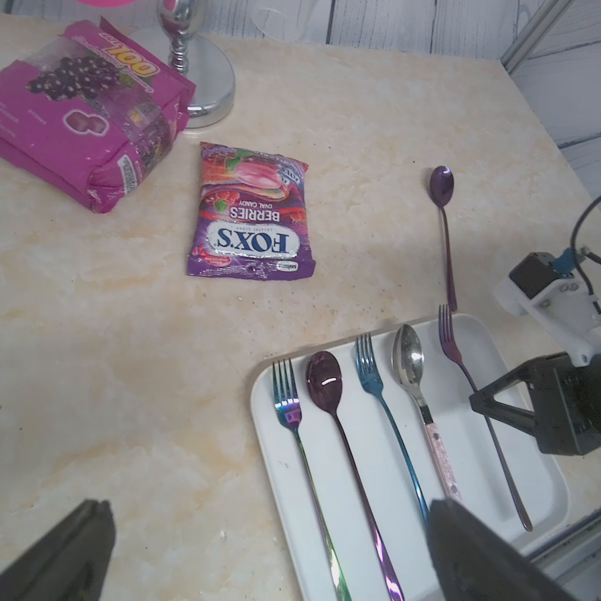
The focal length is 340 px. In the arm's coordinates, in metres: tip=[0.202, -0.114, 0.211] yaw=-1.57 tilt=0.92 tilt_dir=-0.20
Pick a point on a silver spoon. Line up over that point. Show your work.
Silver spoon: pixel (405, 355)
Where the gripper would land: (191, 484)
Offset right in the image ~ 0.205 m
Offset up in the image ~ 0.109 m
Image right, in the arm's axes = (cos(yaw), sin(yaw)) = (cos(-1.57), sin(-1.57)) = (0.001, -1.000)
Image up, in the arm's axes = (-sin(yaw), cos(yaw)) = (1.000, 0.001)
Move = offset right * image right + offset up * image up = 0.205 * (0.001, -1.000) + 0.109 * (1.000, 0.001) = (0.109, -0.205) m
Target = tip + move = (0.202, -0.114) + (0.109, -0.205) = (0.311, -0.319) m
Length of the move = sqrt(0.109**2 + (-0.205)**2) = 0.232 m
Lined up to begin with (within 0.02 m)? 0.232 >= 0.02, so no
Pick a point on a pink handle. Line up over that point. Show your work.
Pink handle: pixel (432, 434)
Where the gripper would land: (191, 484)
Offset right in the image ~ 0.229 m
Offset up in the image ~ 0.040 m
Image right, in the arm's axes = (cos(yaw), sin(yaw)) = (cos(-1.57), sin(-1.57)) = (0.001, -1.000)
Image up, in the arm's axes = (-sin(yaw), cos(yaw)) = (1.000, 0.001)
Move = offset right * image right + offset up * image up = 0.229 * (0.001, -1.000) + 0.040 * (1.000, 0.001) = (0.040, -0.229) m
Target = tip + move = (0.202, -0.114) + (0.040, -0.229) = (0.242, -0.343) m
Length of the move = sqrt(0.040**2 + (-0.229)**2) = 0.232 m
Lined up to begin with (within 0.02 m)? 0.232 >= 0.02, so no
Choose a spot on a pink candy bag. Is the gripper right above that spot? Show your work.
Pink candy bag: pixel (82, 113)
Where the gripper would land: (191, 484)
Offset right in the image ~ -0.121 m
Offset up in the image ~ 0.274 m
Image right, in the arm's axes = (cos(yaw), sin(yaw)) = (cos(-1.57), sin(-1.57)) = (0.001, -1.000)
Image up, in the arm's axes = (-sin(yaw), cos(yaw)) = (1.000, 0.001)
Move = offset right * image right + offset up * image up = -0.121 * (0.001, -1.000) + 0.274 * (1.000, 0.001) = (0.274, 0.121) m
Target = tip + move = (0.202, -0.114) + (0.274, 0.121) = (0.476, 0.007) m
Length of the move = sqrt(0.274**2 + 0.121**2) = 0.300 m
Lined up (within 0.02 m)? 0.300 >= 0.02, so no
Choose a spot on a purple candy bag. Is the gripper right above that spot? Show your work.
Purple candy bag: pixel (252, 243)
Where the gripper would land: (191, 484)
Offset right in the image ~ 0.043 m
Offset up in the image ~ 0.203 m
Image right, in the arm's axes = (cos(yaw), sin(yaw)) = (cos(-1.57), sin(-1.57)) = (0.001, -1.000)
Image up, in the arm's axes = (-sin(yaw), cos(yaw)) = (1.000, 0.001)
Move = offset right * image right + offset up * image up = 0.043 * (0.001, -1.000) + 0.203 * (1.000, 0.001) = (0.203, -0.043) m
Target = tip + move = (0.202, -0.114) + (0.203, -0.043) = (0.405, -0.157) m
Length of the move = sqrt(0.203**2 + (-0.043)**2) = 0.208 m
Lined up (within 0.02 m)? 0.208 >= 0.02, so no
